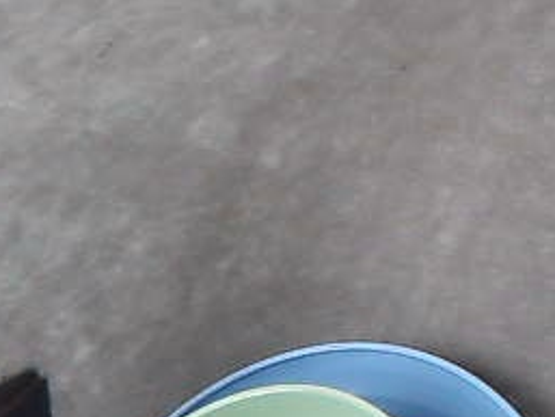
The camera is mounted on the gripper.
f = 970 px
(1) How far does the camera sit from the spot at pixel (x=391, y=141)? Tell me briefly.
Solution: In camera coordinates, the spot at pixel (x=391, y=141) has a depth of 50.2 cm.
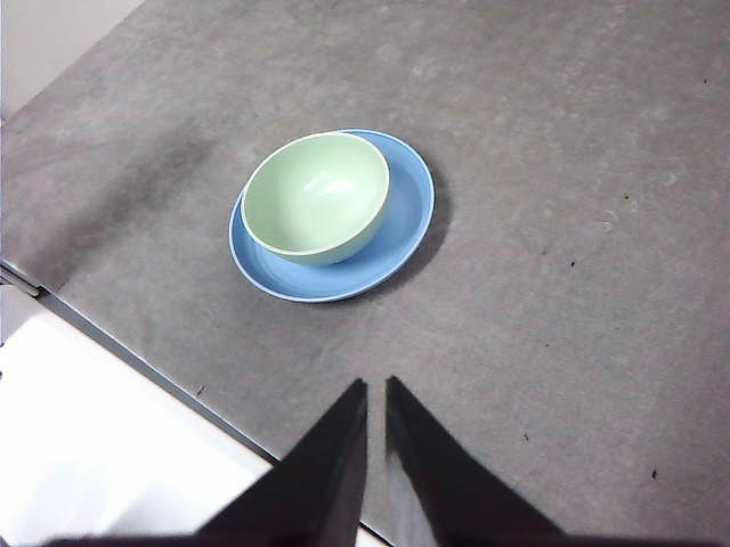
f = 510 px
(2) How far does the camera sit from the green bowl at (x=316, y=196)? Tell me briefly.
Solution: In camera coordinates, the green bowl at (x=316, y=196) has a depth of 50.5 cm.
